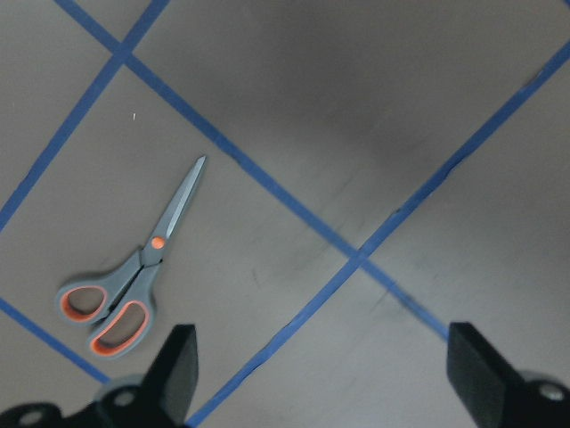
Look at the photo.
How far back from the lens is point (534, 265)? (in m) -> 0.319 m
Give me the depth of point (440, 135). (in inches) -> 11.8 in
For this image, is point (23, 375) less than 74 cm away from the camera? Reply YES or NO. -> YES
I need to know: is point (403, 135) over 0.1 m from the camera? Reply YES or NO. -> YES
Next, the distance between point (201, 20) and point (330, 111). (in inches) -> 4.3 in
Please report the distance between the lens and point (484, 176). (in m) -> 0.306 m
